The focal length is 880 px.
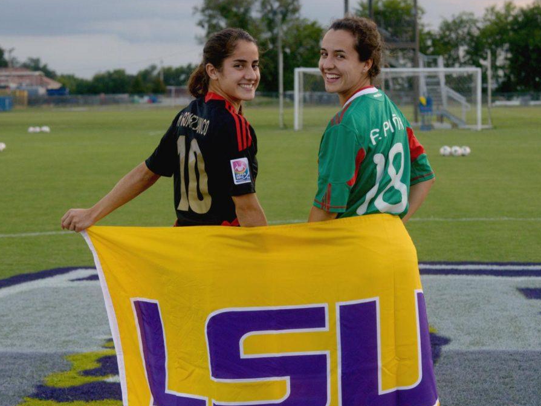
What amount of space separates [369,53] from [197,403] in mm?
1538

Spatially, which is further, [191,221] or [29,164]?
[29,164]

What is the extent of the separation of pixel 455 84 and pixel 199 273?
39187 mm

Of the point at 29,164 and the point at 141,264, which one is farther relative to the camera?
the point at 29,164

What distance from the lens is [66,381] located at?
4.75 meters

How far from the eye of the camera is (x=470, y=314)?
613cm

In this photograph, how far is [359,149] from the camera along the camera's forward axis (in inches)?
126

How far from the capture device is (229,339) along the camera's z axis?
11.1 ft

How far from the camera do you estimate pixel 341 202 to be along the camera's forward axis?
3.21 m

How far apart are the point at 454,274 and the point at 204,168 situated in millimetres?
4503

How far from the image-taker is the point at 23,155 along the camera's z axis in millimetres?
21931

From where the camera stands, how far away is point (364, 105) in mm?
3290

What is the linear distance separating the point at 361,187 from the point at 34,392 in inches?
88.4

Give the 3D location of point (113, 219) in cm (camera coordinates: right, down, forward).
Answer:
(-198, 21, 1105)

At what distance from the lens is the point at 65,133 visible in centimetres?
3346

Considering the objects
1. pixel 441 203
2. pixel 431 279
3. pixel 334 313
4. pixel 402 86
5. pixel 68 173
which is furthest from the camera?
pixel 402 86

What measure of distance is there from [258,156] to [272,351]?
1585 centimetres

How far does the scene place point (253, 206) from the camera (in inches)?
136

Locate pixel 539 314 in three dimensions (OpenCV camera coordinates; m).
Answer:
(1.89, 0.78, 6.12)

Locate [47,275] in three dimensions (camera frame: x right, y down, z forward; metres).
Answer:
(-1.95, 0.64, 7.68)

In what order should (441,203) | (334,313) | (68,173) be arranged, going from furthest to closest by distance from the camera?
(68,173), (441,203), (334,313)

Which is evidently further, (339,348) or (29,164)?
(29,164)

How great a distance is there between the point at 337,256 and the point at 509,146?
70.4ft
